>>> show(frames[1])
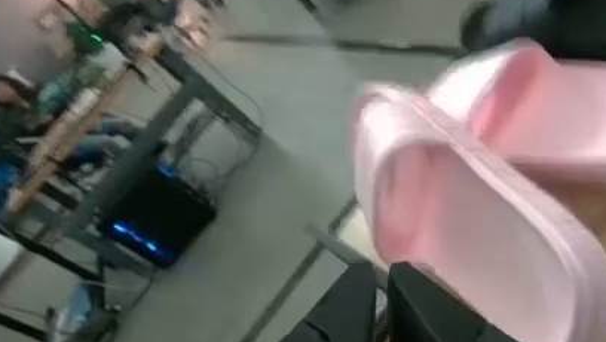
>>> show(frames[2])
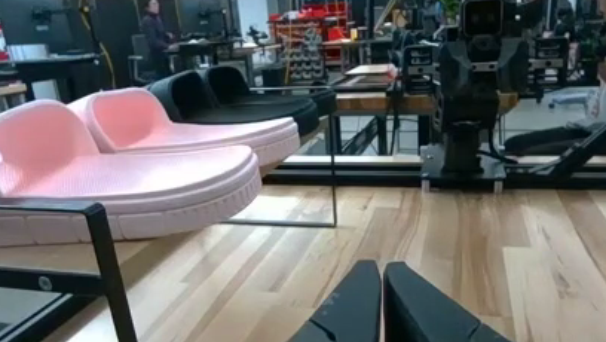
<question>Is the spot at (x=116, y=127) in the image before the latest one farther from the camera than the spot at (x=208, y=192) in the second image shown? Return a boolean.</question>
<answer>true</answer>
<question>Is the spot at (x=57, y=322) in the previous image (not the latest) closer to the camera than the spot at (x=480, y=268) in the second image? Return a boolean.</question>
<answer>false</answer>
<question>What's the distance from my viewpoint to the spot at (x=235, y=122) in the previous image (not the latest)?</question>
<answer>roughly 2.99 metres</answer>
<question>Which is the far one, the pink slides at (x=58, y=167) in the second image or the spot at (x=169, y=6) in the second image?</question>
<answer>the spot at (x=169, y=6) in the second image</answer>
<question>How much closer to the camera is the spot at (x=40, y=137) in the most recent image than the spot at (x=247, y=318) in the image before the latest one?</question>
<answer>1.78 metres</answer>
